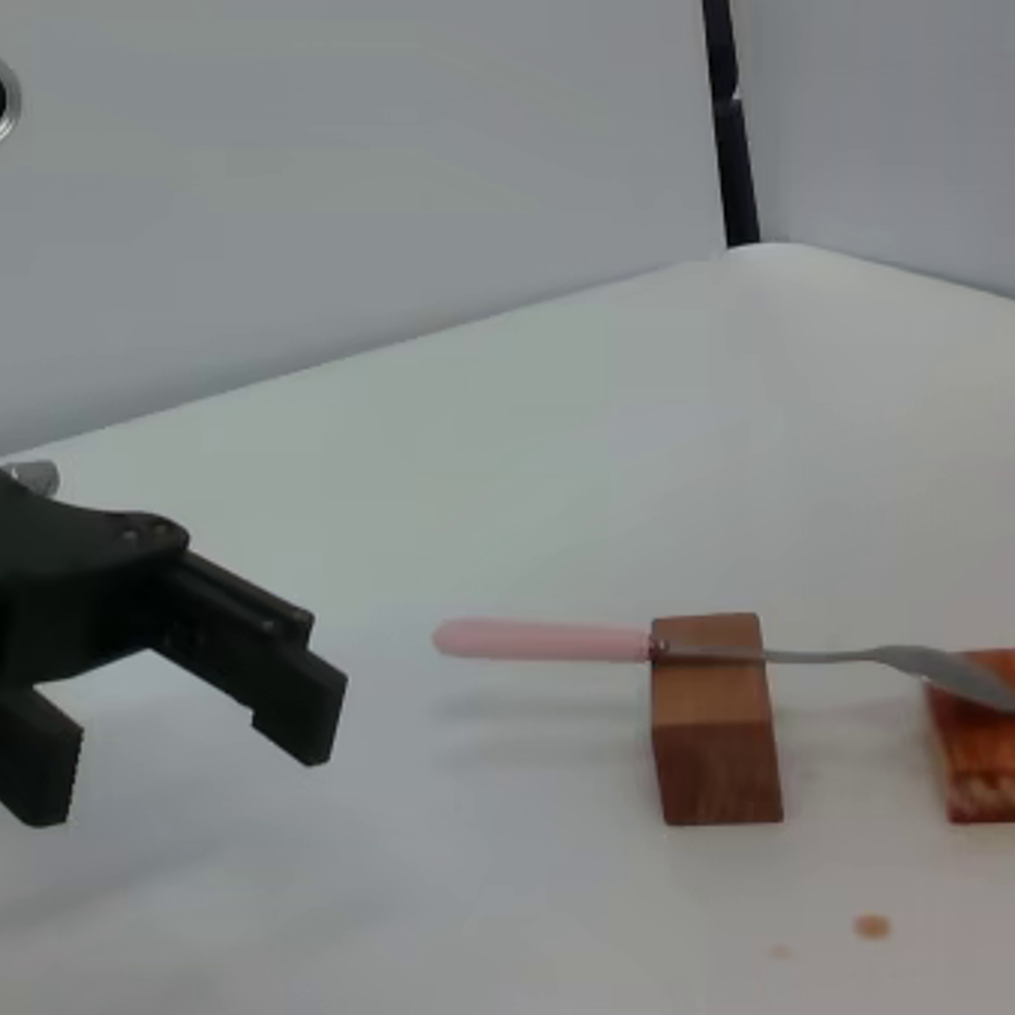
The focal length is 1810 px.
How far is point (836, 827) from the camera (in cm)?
44.7
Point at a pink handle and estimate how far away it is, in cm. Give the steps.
Pixel: (469, 635)
Edge pixels: (433, 638), (650, 643)
Size in the image = √((650 − 433)² + (643 − 638)²) = 217 px
Actual size ≈ 5.9 cm
Depth = focal length × actual size / size in the image = 1810 × 5.9 / 217 = 49.2 cm
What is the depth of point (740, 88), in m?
0.930
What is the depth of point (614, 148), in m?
0.911
